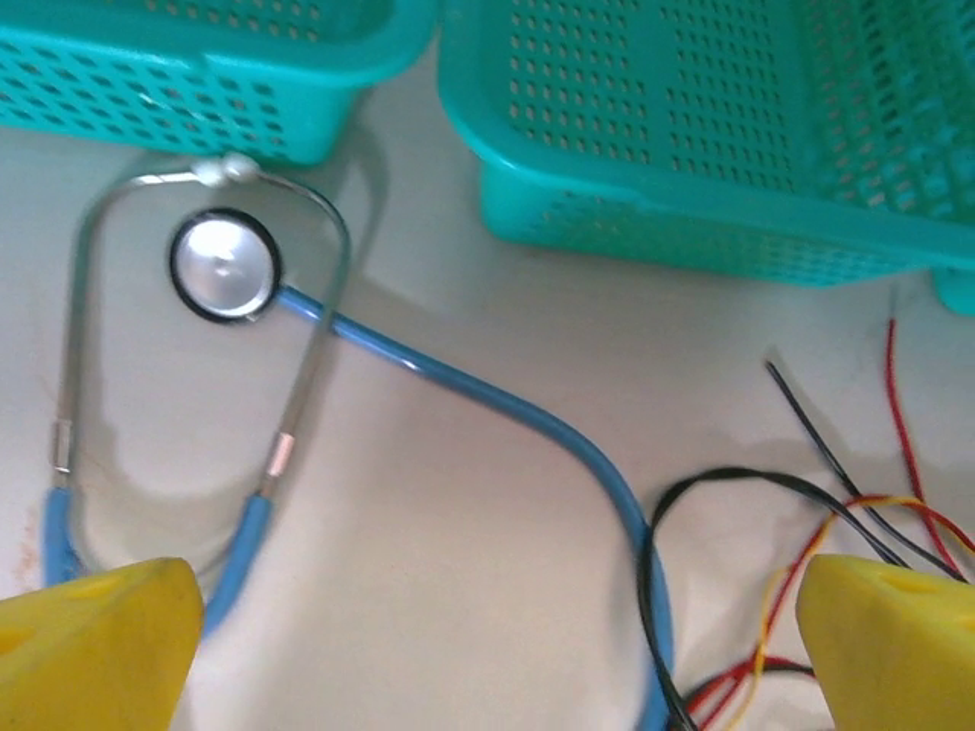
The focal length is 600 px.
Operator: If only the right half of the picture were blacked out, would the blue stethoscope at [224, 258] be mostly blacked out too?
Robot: No.
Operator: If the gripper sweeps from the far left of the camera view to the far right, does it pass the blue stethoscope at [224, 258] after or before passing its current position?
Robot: Before.
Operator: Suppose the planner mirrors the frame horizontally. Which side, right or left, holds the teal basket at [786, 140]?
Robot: Left.
